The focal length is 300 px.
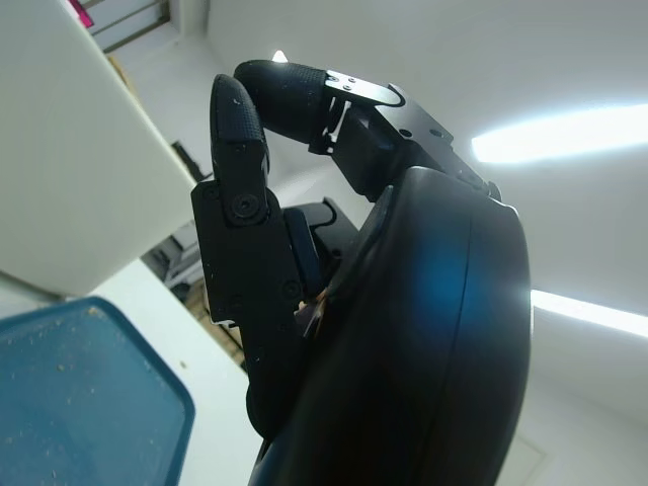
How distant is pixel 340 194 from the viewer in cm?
324.2

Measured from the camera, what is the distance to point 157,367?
0.950 ft

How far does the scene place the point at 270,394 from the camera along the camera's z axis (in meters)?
0.066

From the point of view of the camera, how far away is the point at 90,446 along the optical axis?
0.180 meters

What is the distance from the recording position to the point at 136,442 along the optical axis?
21.3cm

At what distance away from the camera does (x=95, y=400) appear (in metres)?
0.205

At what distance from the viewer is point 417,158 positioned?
94 millimetres

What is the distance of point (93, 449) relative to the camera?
180 mm

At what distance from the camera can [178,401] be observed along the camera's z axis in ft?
0.943
